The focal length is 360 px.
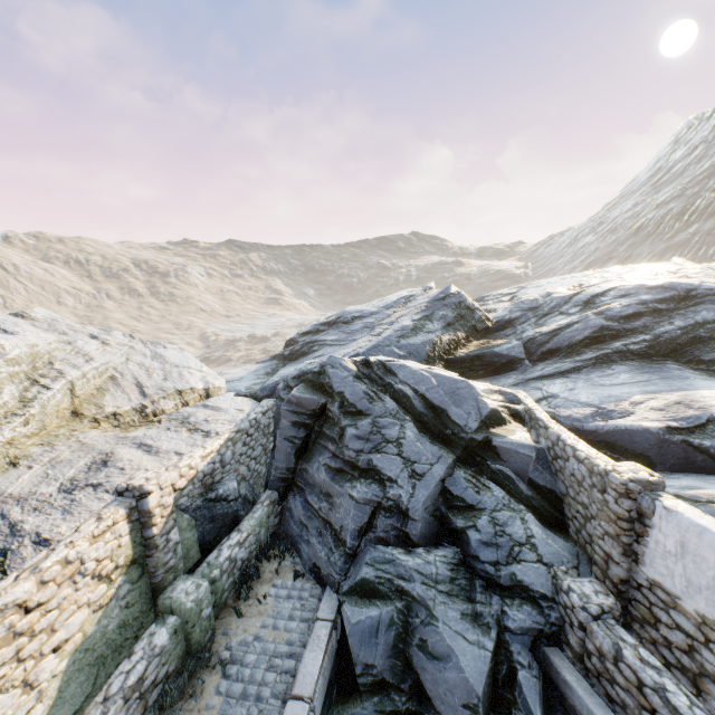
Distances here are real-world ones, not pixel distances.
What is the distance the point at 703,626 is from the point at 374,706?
5306 mm

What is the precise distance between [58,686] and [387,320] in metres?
14.0

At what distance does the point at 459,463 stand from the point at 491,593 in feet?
8.79

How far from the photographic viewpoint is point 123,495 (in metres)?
6.54

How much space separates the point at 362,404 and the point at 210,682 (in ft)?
19.6

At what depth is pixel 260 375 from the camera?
18672mm

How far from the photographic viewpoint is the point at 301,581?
27.1 feet

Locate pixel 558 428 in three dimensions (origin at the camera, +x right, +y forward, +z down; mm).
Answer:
(4956, 8836, 1753)

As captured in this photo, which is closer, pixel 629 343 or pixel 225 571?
pixel 225 571

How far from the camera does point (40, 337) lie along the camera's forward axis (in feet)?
43.3

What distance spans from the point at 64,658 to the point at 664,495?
9.43 metres

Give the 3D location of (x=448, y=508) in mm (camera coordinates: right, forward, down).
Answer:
(2020, 7930, 3358)

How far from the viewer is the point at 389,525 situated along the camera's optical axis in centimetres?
761

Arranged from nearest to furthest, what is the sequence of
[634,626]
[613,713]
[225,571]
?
[613,713], [634,626], [225,571]

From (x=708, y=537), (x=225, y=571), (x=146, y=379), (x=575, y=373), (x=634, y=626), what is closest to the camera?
(x=708, y=537)

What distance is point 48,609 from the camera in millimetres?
5023

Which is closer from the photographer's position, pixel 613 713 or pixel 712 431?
pixel 613 713

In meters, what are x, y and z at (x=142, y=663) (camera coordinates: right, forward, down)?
(-3.37, 5.61, 4.79)

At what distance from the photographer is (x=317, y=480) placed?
934 cm

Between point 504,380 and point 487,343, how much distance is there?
2.25 meters

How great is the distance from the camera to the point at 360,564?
7.48 meters

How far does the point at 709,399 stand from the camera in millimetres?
9875

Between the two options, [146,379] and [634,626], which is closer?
[634,626]
